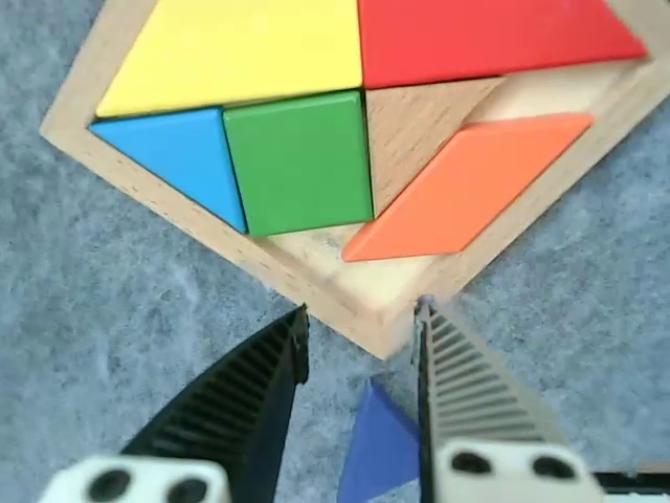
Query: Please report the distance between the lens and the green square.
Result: 12.4 cm
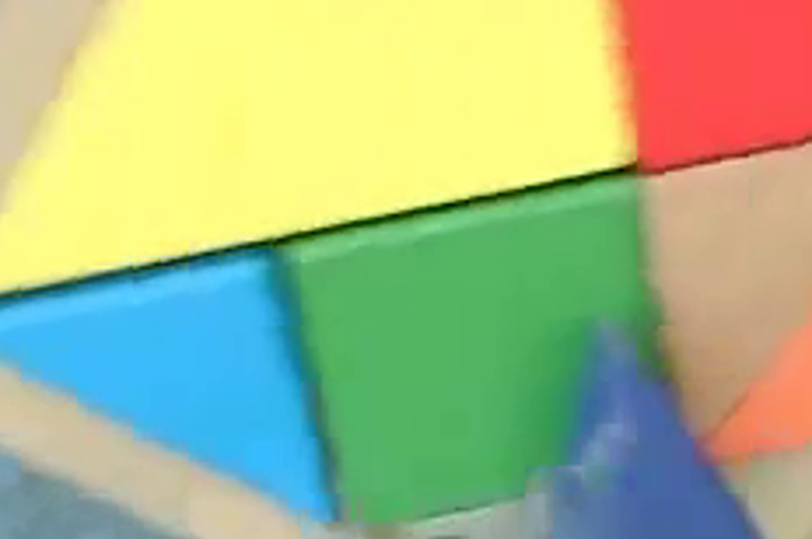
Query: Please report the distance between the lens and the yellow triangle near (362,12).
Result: 14.5 cm
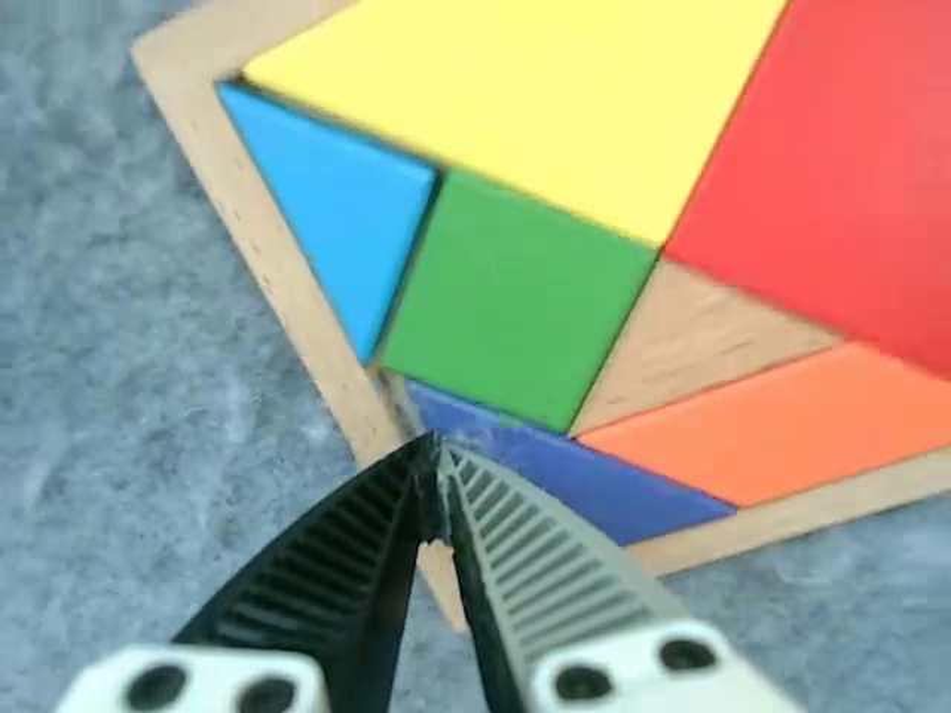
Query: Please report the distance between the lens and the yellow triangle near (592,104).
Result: 10.0 cm
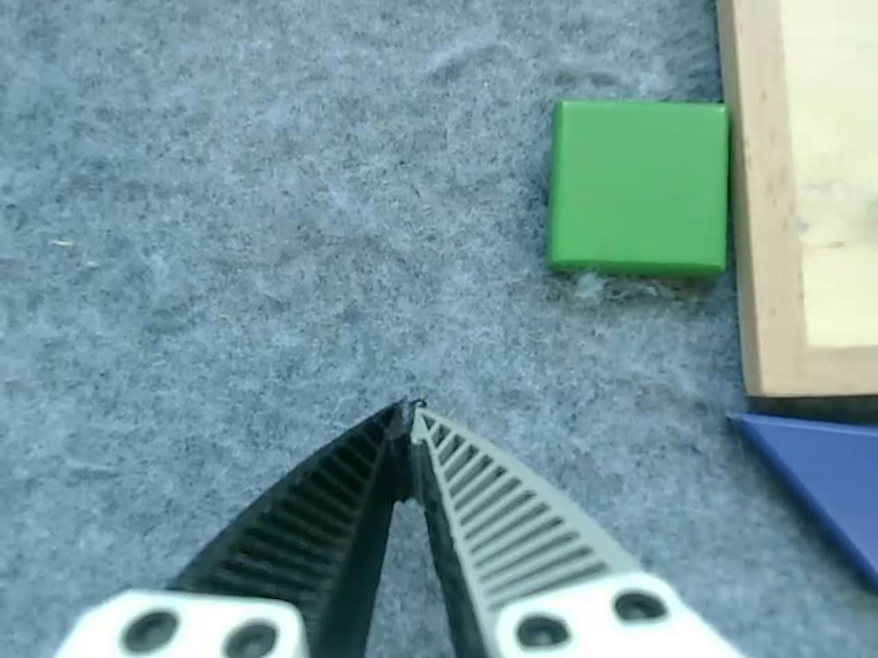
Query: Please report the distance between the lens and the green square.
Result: 12.3 cm
